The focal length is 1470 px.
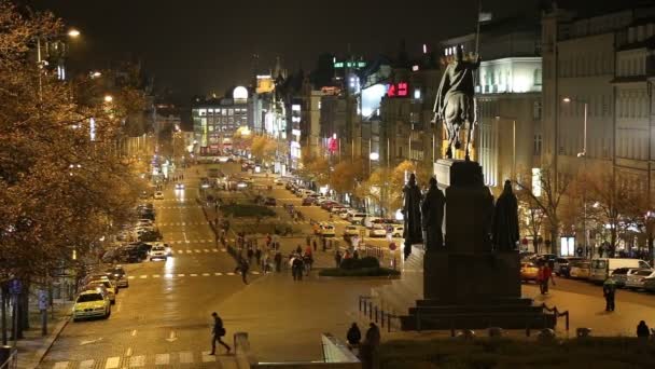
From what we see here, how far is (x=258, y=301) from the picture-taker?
2016 inches

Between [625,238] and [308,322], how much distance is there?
101 feet

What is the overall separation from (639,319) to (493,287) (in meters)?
6.07

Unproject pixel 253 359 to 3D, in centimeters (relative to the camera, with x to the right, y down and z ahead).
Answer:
(-171, 406, 3409)

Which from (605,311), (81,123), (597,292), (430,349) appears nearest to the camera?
(430,349)

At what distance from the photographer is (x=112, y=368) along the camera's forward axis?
121ft

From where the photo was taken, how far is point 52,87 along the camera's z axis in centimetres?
3738

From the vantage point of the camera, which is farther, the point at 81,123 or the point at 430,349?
the point at 81,123

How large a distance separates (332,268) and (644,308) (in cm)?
2470

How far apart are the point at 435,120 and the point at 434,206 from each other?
5.70 meters

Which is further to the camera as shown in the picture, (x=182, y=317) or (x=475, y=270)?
(x=182, y=317)

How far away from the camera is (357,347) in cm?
3288

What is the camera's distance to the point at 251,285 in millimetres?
59375

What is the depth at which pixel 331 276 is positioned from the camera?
2409 inches

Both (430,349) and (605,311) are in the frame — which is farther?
(605,311)

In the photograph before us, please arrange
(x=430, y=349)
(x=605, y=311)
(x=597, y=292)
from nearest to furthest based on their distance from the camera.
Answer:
(x=430, y=349) < (x=605, y=311) < (x=597, y=292)

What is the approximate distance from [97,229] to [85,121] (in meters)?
7.15

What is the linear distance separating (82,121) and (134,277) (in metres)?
38.1

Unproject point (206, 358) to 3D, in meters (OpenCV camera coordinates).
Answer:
(-3.11, 4.46, 37.69)

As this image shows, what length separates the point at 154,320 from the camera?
48.3 metres

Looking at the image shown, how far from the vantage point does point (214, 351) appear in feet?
126

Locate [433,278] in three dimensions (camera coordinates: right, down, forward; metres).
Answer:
(2.66, 2.36, 36.88)

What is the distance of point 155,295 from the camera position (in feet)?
196
